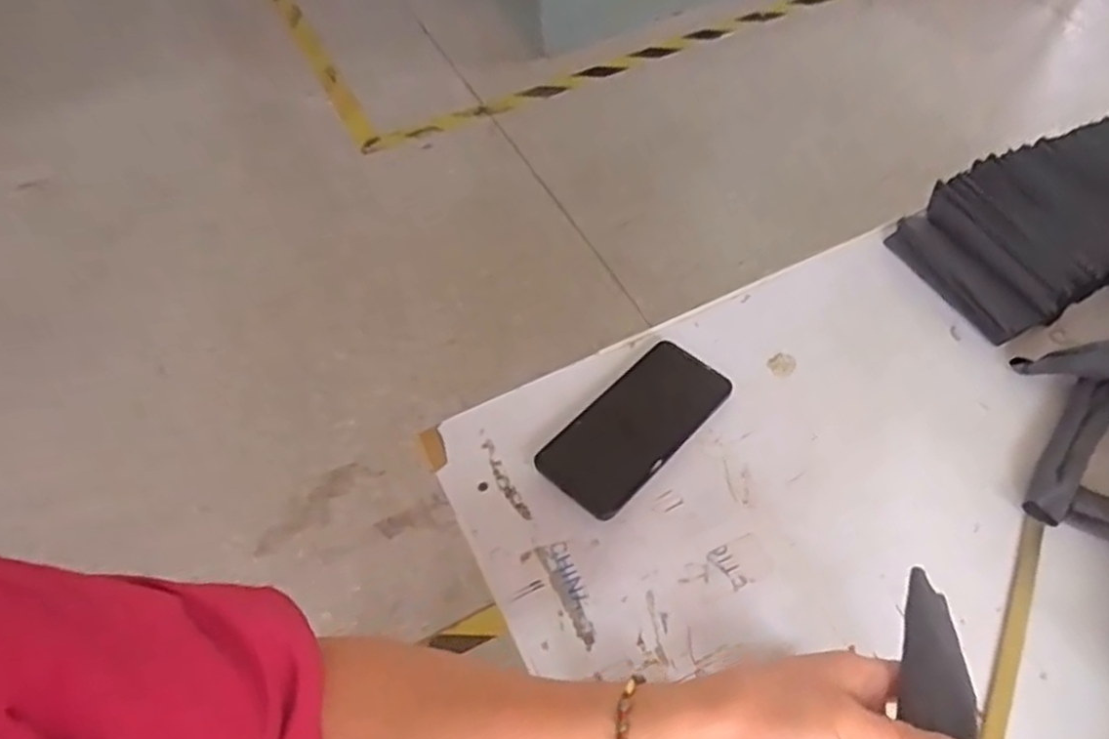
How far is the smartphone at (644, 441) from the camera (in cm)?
59.5
